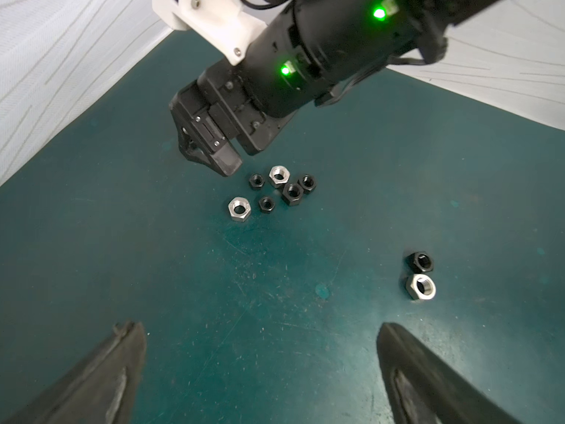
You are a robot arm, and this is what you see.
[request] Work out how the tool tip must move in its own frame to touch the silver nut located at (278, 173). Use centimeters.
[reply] 2.1 centimetres right / 2.8 centimetres down / 22.7 centimetres forward.
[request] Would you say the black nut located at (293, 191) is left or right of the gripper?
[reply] Right.
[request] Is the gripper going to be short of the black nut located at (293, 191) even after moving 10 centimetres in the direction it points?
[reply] Yes.
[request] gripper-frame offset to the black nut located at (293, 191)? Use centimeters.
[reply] 3.9 centimetres right / 4.3 centimetres down / 20.9 centimetres forward.
